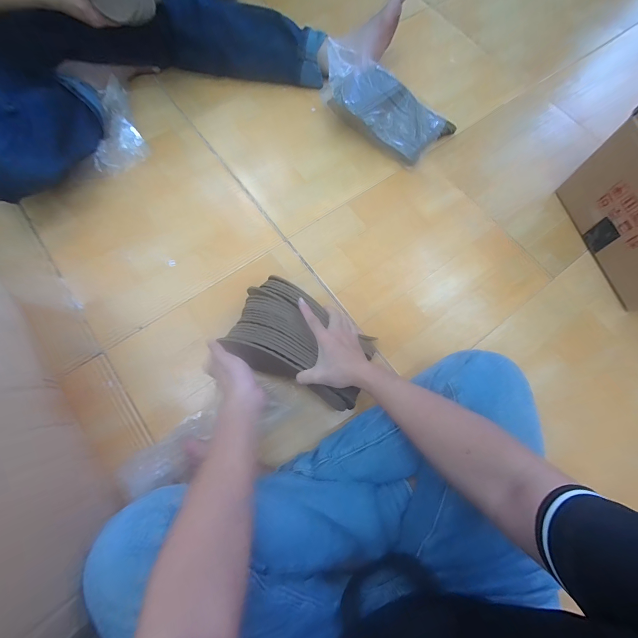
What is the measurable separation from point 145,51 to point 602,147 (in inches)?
40.01

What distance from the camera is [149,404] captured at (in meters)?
0.542

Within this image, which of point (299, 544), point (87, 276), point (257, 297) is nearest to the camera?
point (299, 544)

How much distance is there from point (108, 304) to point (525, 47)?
1190mm

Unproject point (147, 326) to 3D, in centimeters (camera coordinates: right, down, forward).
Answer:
(-31.7, 1.4, 58.0)

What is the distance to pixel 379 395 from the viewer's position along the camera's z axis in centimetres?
42.3

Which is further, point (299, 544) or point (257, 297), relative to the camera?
point (257, 297)

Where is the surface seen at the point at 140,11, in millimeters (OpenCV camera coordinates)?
(-313, -538, 550)

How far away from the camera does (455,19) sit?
3.089ft

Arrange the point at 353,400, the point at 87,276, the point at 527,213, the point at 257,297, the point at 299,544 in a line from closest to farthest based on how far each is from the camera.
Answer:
1. the point at 299,544
2. the point at 353,400
3. the point at 257,297
4. the point at 87,276
5. the point at 527,213

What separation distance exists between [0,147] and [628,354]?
3.684 ft

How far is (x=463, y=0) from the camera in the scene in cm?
95.3

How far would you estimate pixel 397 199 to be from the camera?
714mm

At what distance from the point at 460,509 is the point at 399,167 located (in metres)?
0.684

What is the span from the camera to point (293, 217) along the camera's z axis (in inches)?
26.84

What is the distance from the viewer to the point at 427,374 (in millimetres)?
467

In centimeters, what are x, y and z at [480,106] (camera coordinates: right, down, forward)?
(40.7, -53.6, 79.2)

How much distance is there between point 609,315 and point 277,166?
76.0 cm

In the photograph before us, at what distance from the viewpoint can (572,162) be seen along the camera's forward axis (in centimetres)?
75.0

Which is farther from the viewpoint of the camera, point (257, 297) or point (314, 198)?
point (314, 198)

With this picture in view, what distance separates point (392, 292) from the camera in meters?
0.635

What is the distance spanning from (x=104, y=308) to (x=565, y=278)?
3.026 ft

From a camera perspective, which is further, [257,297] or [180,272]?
[180,272]
